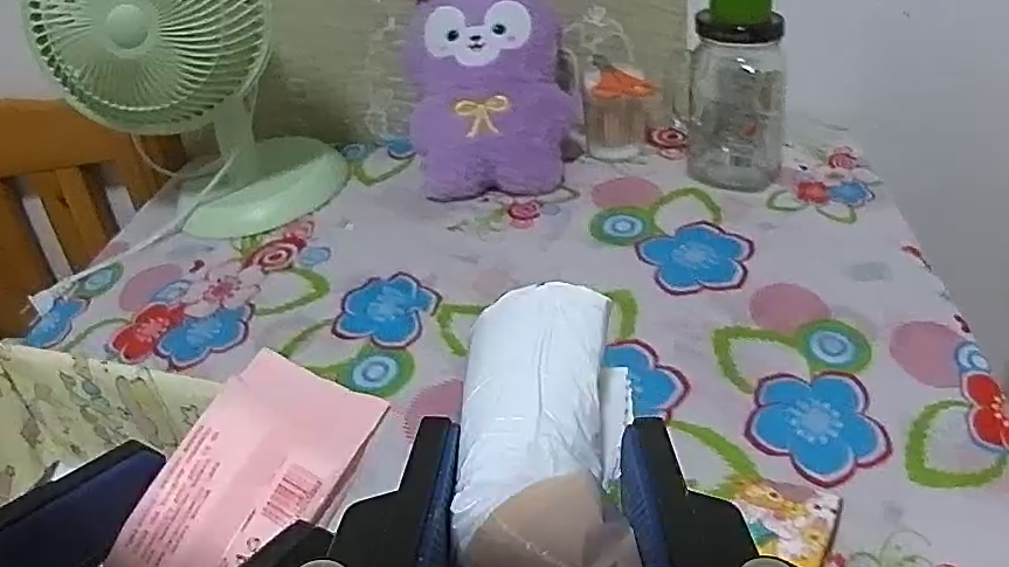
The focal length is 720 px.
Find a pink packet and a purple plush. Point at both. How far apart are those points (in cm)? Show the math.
Pink packet: pixel (268, 457), depth ≈ 13.7 cm
Purple plush: pixel (489, 125), depth ≈ 57.9 cm
Gap across the image ≈ 15.0 cm
Depth gap = 57.9 − 13.7 = 44.2 cm
Distance = √(gap across the image² + depth gap²) = √(15.0² + 44.2²) = 46.7 cm
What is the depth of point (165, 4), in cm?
44.5
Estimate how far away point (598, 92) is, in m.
0.593
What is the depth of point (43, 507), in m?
0.110
